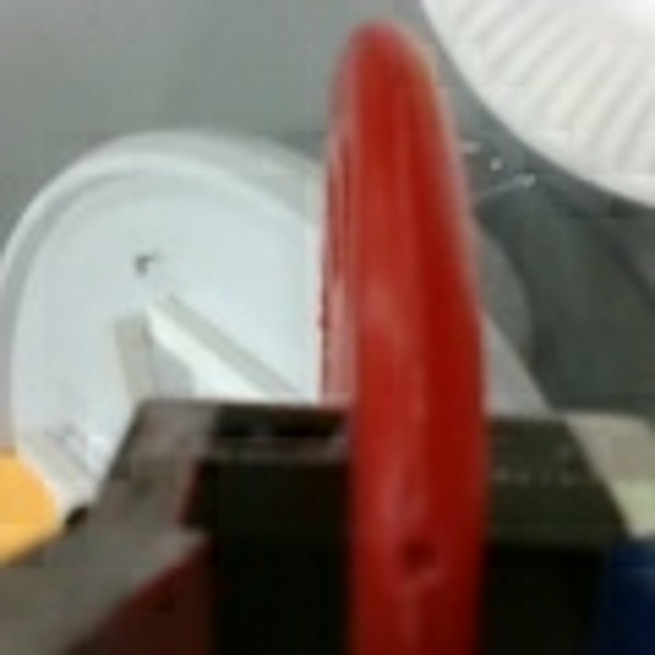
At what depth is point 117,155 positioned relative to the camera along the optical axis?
23.1cm

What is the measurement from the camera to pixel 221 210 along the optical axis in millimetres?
214

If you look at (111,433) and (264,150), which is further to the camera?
(111,433)

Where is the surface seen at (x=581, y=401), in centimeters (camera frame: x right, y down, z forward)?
(6.8, 1.4, 24.9)

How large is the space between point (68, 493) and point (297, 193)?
0.15 m

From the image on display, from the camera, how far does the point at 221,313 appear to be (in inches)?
9.05

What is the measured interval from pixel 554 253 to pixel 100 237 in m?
0.14

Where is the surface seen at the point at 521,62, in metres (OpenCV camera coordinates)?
(0.045, -0.079, 0.227)

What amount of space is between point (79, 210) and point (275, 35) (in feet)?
0.35

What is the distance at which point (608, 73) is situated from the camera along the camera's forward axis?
21.7 cm

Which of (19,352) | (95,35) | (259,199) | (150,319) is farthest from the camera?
(95,35)

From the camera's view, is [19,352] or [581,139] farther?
[19,352]

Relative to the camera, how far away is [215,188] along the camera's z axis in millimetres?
208

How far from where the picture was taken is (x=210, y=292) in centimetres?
23.1

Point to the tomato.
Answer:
(401, 341)

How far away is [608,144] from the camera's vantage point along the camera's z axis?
0.21m

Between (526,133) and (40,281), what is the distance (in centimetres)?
16.9

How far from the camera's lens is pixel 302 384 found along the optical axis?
0.21m
